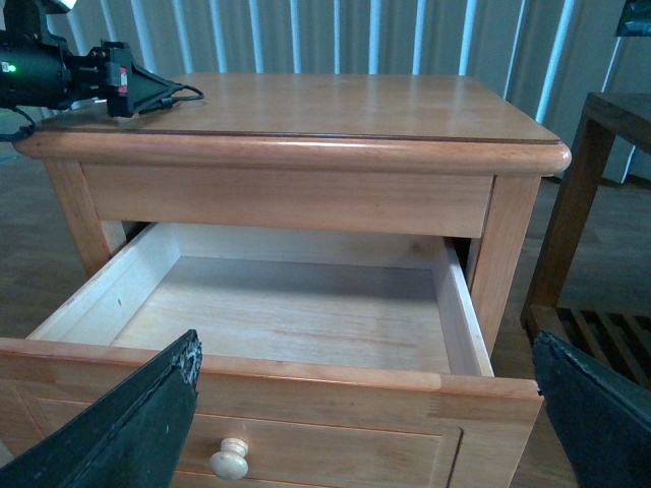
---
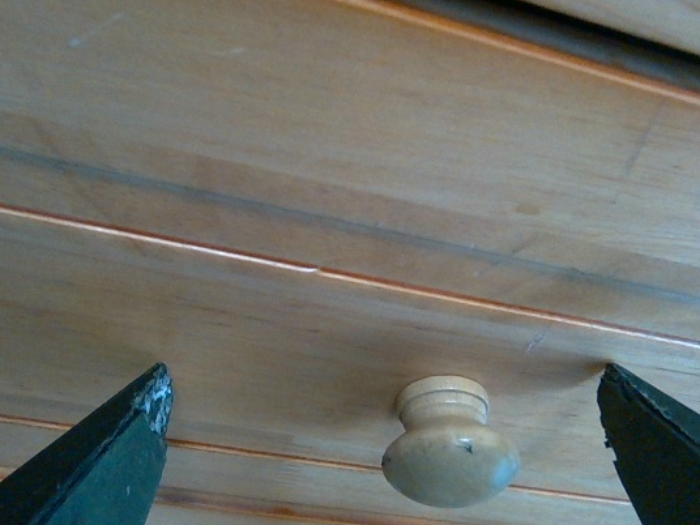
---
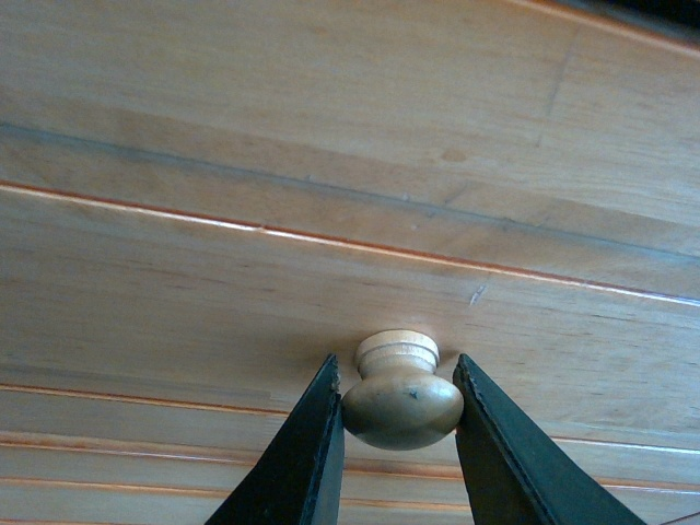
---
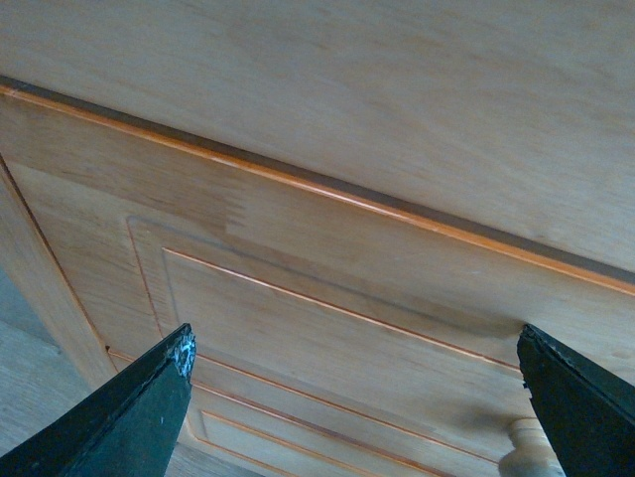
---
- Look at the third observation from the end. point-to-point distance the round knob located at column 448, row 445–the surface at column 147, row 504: 5.4 cm
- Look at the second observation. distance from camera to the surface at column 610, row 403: 9.6 cm
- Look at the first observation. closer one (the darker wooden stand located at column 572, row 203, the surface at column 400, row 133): The surface at column 400, row 133
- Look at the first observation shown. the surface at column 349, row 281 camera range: 49.6 cm
